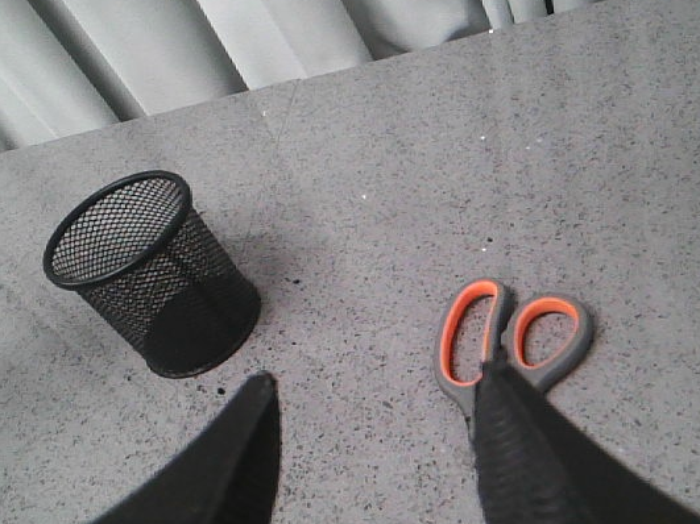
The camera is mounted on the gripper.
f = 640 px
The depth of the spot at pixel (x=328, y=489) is 12.6 inches.
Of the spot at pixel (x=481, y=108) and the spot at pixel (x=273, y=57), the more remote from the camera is the spot at pixel (x=273, y=57).
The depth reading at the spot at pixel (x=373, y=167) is 19.1 inches.
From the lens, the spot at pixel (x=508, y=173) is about 16.8 inches away.
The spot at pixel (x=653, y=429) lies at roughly 11.0 inches from the camera.
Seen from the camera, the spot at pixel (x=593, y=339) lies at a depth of 12.6 inches.
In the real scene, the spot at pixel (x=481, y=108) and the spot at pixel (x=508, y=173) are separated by 3.3 inches, point to point.
